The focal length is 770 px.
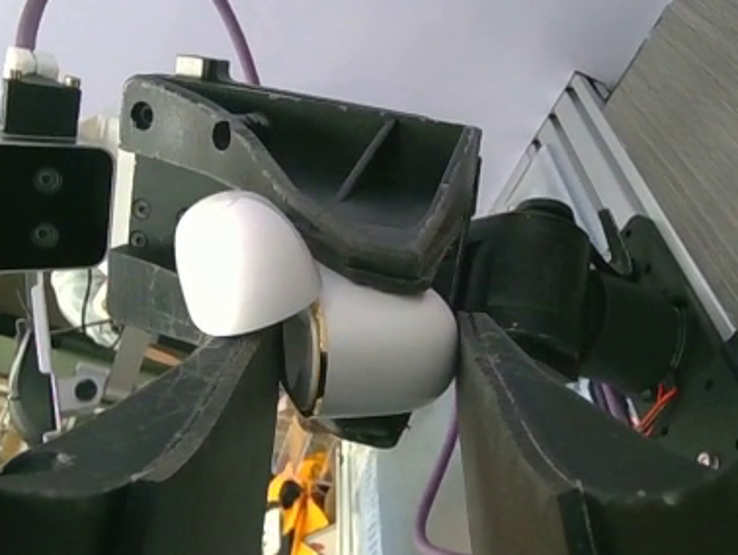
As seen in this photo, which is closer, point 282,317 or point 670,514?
point 670,514

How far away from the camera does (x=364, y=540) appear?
83.2 cm

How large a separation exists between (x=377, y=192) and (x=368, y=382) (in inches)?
2.54

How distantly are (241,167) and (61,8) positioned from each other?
1.765ft

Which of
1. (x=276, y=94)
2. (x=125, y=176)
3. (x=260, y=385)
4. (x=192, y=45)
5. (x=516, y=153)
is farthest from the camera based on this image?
(x=516, y=153)

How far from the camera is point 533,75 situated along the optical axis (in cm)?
67.8

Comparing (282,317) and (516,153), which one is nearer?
(282,317)

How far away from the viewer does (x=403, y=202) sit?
0.175m

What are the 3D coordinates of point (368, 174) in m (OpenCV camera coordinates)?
(0.000, -0.025, 0.182)

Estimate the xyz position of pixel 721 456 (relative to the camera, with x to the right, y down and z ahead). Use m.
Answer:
(0.177, 0.089, 0.383)

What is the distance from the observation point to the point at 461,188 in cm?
18.2

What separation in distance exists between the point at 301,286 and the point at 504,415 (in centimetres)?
4.7

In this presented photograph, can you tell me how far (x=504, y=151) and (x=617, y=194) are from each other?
7.59 inches

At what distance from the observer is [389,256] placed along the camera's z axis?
0.135m

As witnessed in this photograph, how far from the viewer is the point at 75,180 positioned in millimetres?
240

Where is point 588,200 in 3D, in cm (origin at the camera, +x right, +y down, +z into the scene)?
(17.1, -6.0, 59.0)

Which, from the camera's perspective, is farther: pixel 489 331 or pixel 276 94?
pixel 276 94

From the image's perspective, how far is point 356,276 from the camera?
0.133 m

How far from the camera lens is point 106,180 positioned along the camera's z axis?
0.804ft

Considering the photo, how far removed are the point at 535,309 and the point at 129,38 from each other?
17.75 inches

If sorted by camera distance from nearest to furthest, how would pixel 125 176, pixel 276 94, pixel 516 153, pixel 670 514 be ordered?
1. pixel 670 514
2. pixel 276 94
3. pixel 125 176
4. pixel 516 153

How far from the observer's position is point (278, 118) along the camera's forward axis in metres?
0.208

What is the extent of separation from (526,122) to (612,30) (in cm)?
11.1
